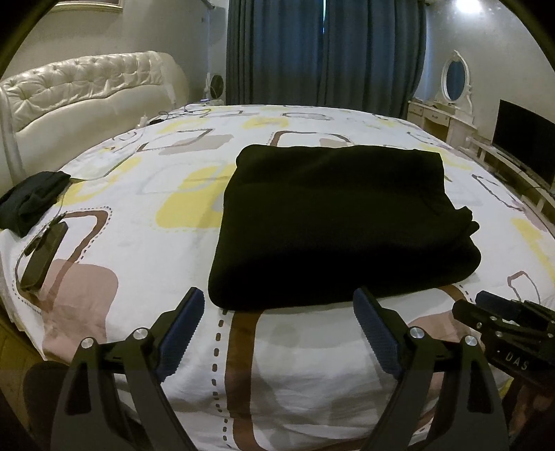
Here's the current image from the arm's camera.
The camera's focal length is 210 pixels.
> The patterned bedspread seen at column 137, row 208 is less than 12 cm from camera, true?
no
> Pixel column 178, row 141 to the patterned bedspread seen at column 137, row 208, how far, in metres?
It's about 0.444 m.
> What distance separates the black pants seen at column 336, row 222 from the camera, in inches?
6.6 in or so.
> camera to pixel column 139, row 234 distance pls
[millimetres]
236 mm or so.
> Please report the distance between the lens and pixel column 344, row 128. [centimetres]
Around 80.1 cm.
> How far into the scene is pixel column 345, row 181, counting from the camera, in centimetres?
Estimated at 23.6 cm.
